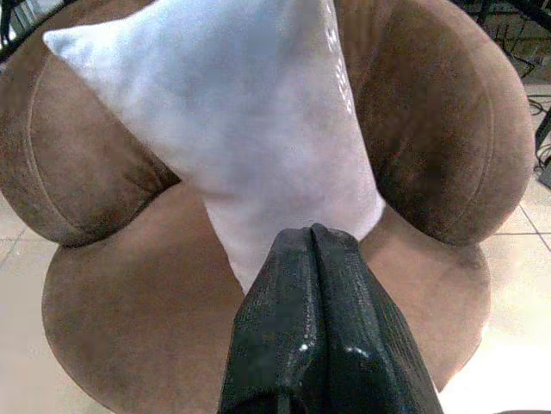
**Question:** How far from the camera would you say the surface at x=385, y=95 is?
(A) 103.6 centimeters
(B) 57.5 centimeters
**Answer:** (B)

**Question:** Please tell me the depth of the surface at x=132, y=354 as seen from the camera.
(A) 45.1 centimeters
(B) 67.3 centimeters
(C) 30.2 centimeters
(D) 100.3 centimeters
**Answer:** (A)

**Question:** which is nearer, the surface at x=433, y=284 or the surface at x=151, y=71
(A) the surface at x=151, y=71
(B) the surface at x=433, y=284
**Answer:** (A)

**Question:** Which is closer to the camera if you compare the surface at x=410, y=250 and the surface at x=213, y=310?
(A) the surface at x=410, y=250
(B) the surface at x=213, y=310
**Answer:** (B)

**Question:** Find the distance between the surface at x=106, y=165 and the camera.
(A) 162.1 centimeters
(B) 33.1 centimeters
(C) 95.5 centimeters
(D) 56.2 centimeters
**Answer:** (D)

